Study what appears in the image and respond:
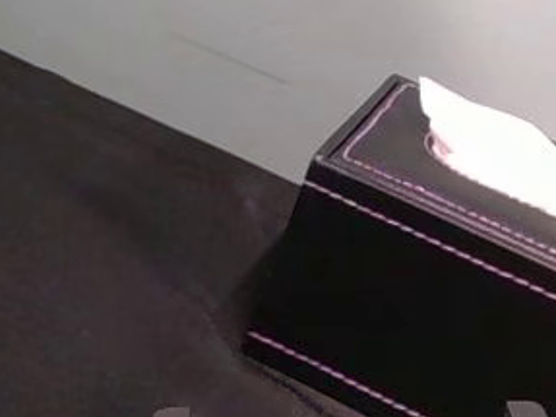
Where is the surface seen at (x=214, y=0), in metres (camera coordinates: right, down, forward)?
(-0.058, -0.191, 0.700)

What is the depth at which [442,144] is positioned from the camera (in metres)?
0.305

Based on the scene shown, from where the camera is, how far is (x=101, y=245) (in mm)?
349

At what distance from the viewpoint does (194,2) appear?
0.707 meters

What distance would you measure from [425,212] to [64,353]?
5.63 inches

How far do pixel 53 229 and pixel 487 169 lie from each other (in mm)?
192

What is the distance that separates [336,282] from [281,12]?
0.443 m

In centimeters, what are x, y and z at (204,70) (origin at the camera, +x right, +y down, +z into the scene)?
(-7.0, -13.2, 73.0)

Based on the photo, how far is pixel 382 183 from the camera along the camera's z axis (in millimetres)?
269

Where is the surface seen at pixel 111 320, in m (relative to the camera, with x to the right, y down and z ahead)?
(-0.067, 0.045, 0.309)

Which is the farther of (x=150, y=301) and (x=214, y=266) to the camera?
(x=214, y=266)

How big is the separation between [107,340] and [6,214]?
8.9 cm

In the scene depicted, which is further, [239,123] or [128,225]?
[239,123]

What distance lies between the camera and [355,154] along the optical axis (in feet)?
0.924

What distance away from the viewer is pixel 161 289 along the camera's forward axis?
33.5 cm

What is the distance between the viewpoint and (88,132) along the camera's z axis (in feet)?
1.415

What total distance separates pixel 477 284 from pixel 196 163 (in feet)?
0.700

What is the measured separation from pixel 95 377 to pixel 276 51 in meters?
0.466

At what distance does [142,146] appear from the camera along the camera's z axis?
43.6cm

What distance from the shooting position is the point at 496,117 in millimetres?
314

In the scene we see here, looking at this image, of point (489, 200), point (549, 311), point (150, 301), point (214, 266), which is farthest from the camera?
point (214, 266)

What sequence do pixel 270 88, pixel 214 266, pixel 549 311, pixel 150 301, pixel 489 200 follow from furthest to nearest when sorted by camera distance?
pixel 270 88, pixel 214 266, pixel 150 301, pixel 489 200, pixel 549 311

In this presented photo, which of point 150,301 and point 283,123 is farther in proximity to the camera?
point 283,123
